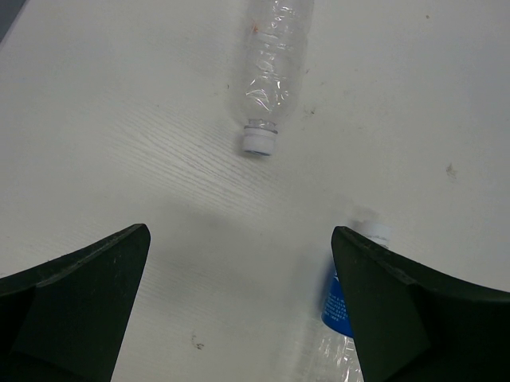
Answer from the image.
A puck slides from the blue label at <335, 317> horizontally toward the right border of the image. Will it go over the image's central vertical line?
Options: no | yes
no
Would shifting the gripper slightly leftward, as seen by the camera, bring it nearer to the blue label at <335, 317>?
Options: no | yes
no
